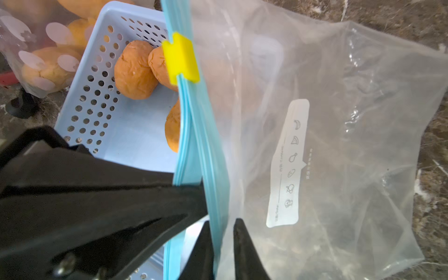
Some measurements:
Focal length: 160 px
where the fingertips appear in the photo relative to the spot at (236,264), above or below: above
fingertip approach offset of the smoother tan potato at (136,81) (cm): 18
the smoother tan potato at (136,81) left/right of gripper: left
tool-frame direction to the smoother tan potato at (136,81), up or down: up
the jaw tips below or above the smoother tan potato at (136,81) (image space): below
